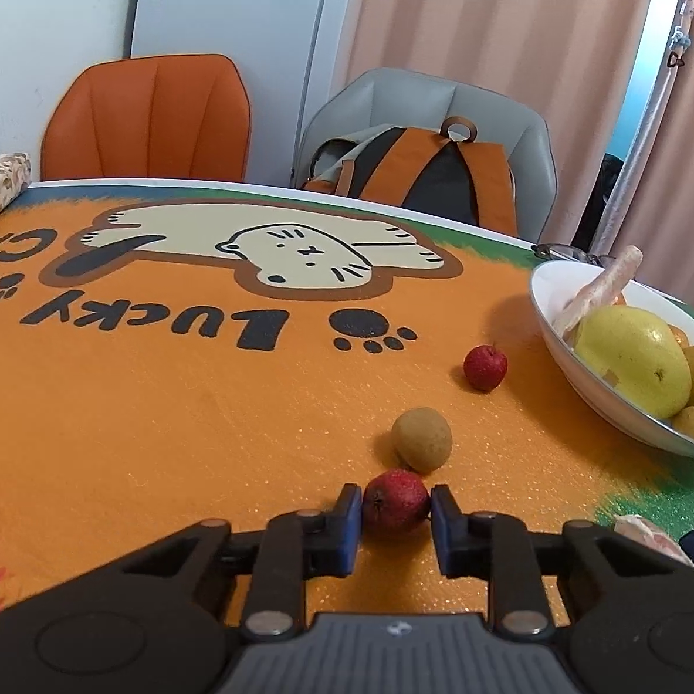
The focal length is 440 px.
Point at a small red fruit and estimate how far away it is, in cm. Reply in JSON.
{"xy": [397, 502], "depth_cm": 14.2}
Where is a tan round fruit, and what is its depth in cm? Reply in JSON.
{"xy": [421, 439], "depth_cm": 18.1}
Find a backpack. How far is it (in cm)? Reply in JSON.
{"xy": [430, 165], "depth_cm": 64.0}
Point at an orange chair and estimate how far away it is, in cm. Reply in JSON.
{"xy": [147, 117], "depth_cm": 69.4}
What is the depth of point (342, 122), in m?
0.680
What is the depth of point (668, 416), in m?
0.219
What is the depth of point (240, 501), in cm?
16.0
